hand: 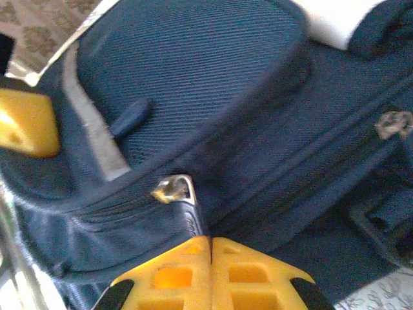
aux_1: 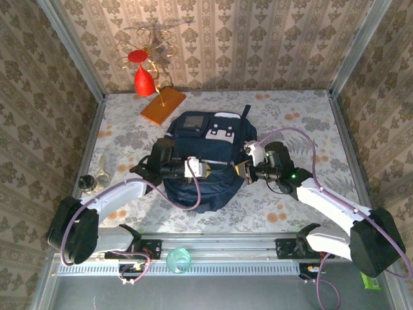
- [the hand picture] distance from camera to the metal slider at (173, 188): 9 cm
